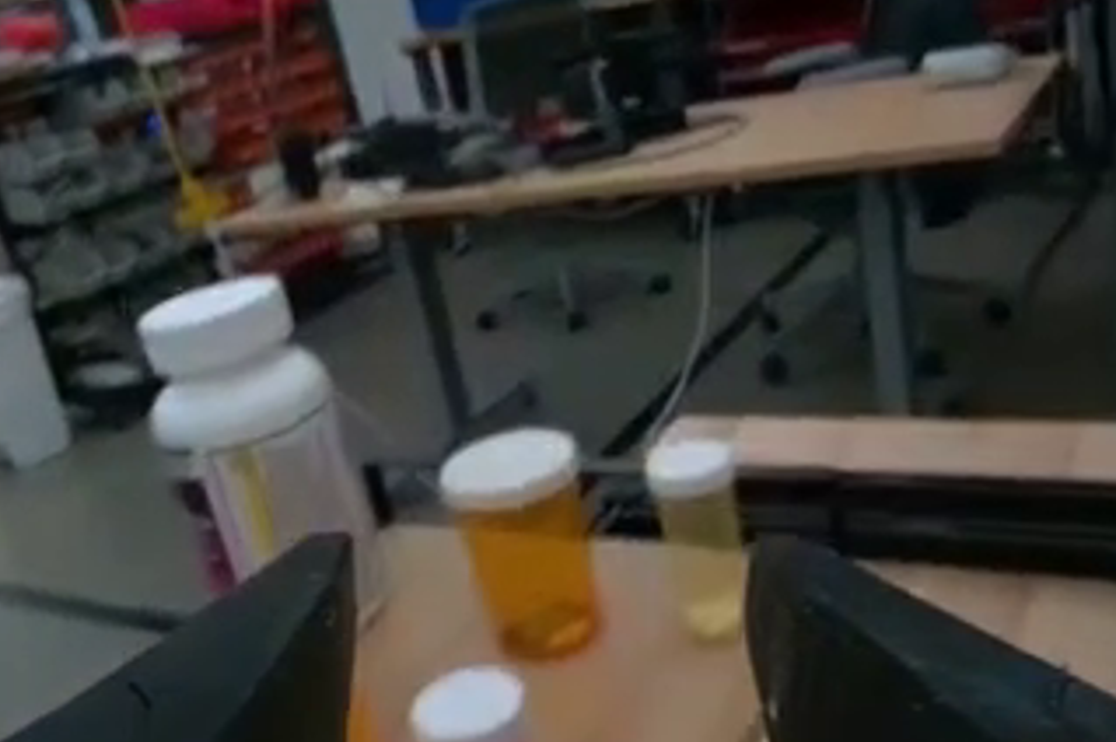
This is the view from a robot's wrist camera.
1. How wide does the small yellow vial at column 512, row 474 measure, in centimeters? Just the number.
4.0
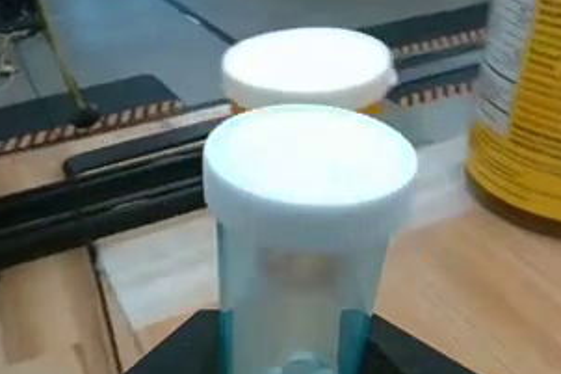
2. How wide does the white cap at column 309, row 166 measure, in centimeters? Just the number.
2.7
